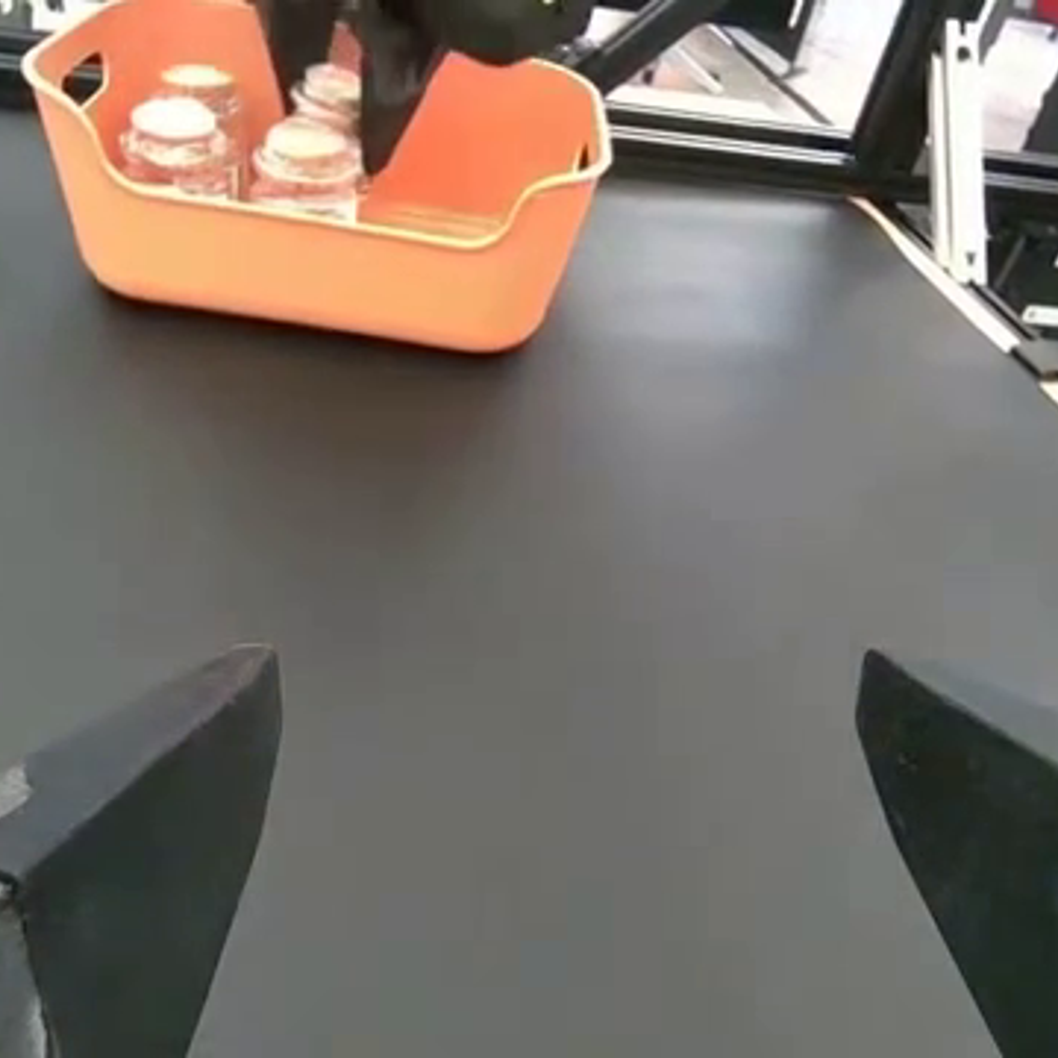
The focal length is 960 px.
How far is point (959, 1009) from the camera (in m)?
0.209
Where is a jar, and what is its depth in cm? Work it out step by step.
Location: (174, 148)
Opposite edges: (121, 148), (230, 148)
Size in the image = 230 − 121 = 109 px
Real size ≈ 4.2 cm
Depth = focal length × real size ÷ size in the image = 960 × 4.2 ÷ 109 = 37.0 cm
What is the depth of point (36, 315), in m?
0.353
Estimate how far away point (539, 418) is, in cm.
35.5
